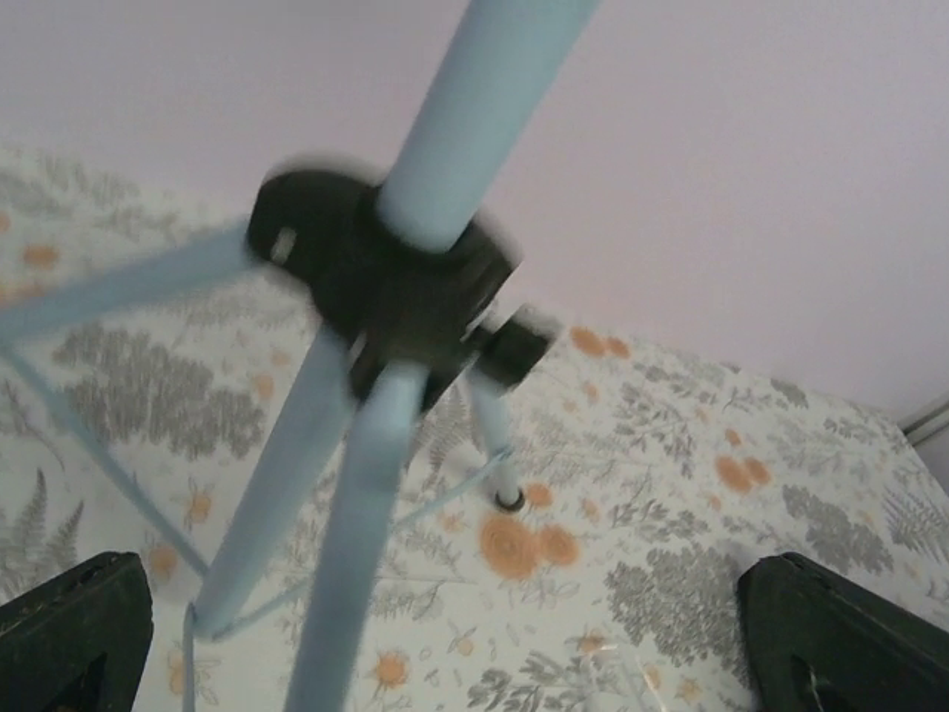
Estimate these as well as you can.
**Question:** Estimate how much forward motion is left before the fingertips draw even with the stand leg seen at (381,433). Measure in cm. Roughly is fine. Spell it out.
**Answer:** Four centimetres.

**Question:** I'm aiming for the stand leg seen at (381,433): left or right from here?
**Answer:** Left.

